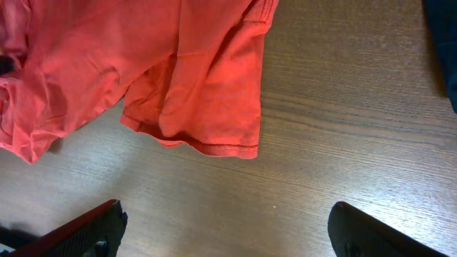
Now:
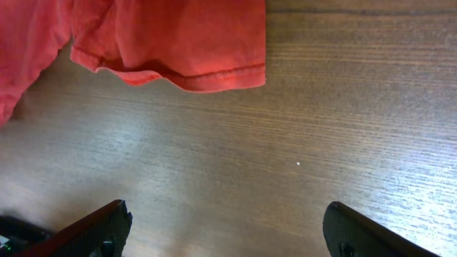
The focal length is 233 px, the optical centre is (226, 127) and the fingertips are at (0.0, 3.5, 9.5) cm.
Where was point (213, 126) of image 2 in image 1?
[218, 177]
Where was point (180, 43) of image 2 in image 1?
[202, 123]
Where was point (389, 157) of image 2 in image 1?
[328, 207]
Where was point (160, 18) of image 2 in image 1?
[191, 106]
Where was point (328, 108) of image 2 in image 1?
[294, 175]
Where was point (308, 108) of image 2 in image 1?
[282, 174]
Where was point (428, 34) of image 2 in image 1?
[348, 143]
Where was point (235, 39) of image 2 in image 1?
[240, 128]
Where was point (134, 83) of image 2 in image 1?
[167, 146]
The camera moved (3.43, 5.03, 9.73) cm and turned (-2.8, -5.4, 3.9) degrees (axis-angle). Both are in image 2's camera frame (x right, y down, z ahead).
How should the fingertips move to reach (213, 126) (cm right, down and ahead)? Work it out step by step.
In image 1: (218, 177)
Lens distortion: small
Corrected for the turn = (218, 177) rotated by (2.8, 5.4, -3.9) degrees = (243, 165)
Parallax in y = 165 - 126 = 39 px
Pixels from centre = 165 - 127 = 38 px
Depth = (focal length × move down - pixels from centre × move ahead) / parallax = (233 × 5.03 - 38 × 9.73) / 39 = (1171.99 - 369.74) / 39 = 802.25 / 39 = 20.6 cm
Right of the camera = (x - centre x) × depth / focal length = (213 - 226) × 20.6 / 233 = -1.1 cm
Down from the camera = (y - centre y) × depth / focal length = (126 - 127) × 20.6 / 233 = -0.1 cm
From the fingertips = (right, down, depth) - fingertips = (-1.1, -0.1, 20.6) - (0.0, 3.5, 9.5) = (-1.1, -3.6, 11.1) cm
Would closing now pinch that exact spot? no
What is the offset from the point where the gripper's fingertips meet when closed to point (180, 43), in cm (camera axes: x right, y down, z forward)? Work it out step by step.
In image 1: (202, 123)
Lens distortion: small
Corrected for the turn = (202, 123) rotated by (2.8, 5.4, -3.9) degrees = (223, 113)
Parallax in y = 113 - 43 = 70 px
Pixels from centre = 113 - 127 = -14 px
Depth = (focal length × move down - pixels from centre × move ahead) / parallax = (233 × 5.03 - (-14) × 9.73) / 70 = (1171.99 - (-136.22)) / 70 = 1308.21 / 70 = 18.7 cm
Right of the camera = (x - centre x) × depth / focal length = (180 - 226) × 18.7 / 233 = -3.7 cm
Down from the camera = (y - centre y) × depth / focal length = (43 - 127) × 18.7 / 233 = -6.7 cm
From the fingertips = (right, down, depth) - fingertips = (-3.7, -6.7, 18.7) - (0.0, 3.5, 9.5) = (-3.7, -10.2, 9.2) cm
Would closing now pinch that exact spot? no
